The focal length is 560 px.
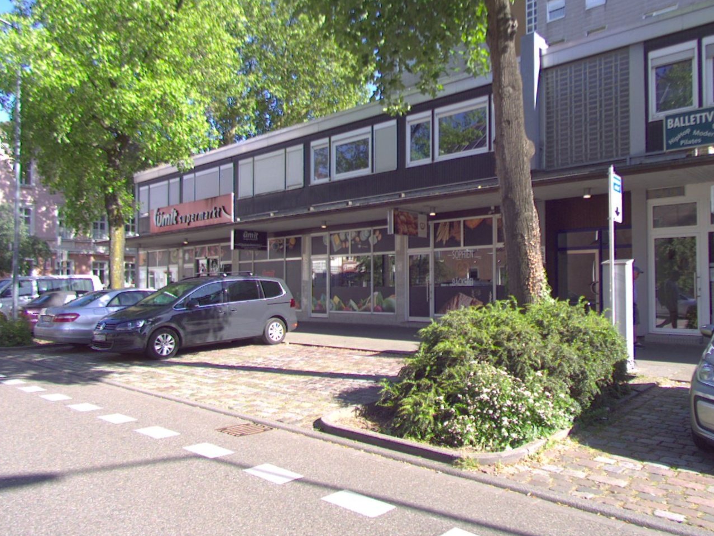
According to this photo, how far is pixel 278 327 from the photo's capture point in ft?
46.4

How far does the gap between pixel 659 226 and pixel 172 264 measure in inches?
862

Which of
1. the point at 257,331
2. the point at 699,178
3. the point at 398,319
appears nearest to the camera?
the point at 699,178

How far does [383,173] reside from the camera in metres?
17.9

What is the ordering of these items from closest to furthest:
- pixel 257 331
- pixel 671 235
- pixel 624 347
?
pixel 624 347 < pixel 671 235 < pixel 257 331

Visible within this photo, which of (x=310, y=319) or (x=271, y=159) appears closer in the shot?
(x=310, y=319)

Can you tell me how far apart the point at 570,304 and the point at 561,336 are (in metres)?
0.55

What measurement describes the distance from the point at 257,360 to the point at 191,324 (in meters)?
1.81

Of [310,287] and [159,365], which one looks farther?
[310,287]

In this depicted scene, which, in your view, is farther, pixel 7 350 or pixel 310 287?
pixel 310 287

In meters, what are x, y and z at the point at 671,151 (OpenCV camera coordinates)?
(6.99, -2.51, 11.92)

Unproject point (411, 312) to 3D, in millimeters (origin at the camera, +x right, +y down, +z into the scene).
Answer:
(1704, 1340, 17063)

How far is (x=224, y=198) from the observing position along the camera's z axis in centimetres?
2460

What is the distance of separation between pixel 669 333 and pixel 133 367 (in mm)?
11352

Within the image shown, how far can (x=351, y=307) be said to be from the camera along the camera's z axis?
1892cm

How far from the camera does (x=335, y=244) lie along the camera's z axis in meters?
19.6

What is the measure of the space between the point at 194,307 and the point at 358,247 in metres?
7.45

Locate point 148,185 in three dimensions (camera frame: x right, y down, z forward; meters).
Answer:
(-10.76, -4.19, 29.77)

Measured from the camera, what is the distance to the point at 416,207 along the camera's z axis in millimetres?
15053

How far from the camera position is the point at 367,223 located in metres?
18.5

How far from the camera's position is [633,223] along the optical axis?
13056 mm

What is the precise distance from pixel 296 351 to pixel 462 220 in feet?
20.0

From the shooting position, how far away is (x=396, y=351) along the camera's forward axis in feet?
39.2
